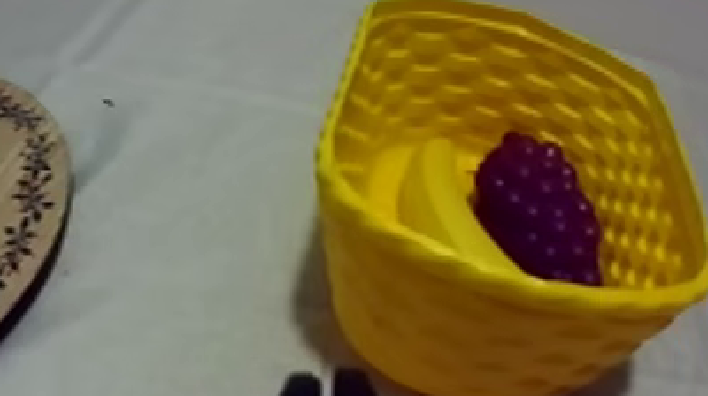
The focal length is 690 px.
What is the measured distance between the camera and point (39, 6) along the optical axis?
52.9cm

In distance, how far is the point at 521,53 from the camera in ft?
1.349

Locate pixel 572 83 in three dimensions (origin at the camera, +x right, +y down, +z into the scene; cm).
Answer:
(13.5, -7.2, 40.9)

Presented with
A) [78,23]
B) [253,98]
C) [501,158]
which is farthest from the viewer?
[78,23]

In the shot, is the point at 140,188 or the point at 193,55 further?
the point at 193,55

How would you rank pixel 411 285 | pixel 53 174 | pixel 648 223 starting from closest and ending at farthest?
pixel 411 285 < pixel 648 223 < pixel 53 174

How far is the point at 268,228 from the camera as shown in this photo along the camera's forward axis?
37.7 centimetres

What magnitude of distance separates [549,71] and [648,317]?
0.686 feet

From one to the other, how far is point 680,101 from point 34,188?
539 millimetres

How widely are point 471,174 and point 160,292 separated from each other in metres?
0.211

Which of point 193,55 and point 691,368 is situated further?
point 193,55

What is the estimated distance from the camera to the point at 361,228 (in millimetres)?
247

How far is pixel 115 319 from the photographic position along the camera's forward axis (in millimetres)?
316

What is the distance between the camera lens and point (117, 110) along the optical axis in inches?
17.15

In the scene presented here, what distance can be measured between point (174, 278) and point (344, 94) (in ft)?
0.430

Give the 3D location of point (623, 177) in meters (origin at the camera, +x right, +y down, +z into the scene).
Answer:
(0.158, -0.013, 0.383)

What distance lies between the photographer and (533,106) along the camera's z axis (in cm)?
42.9

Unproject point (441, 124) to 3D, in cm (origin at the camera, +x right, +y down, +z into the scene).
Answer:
(5.6, -4.8, 44.2)

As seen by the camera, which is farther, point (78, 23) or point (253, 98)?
point (78, 23)

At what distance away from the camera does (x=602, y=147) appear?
40.8cm

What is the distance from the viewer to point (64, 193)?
1.169 feet

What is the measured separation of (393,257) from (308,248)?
13.3 centimetres
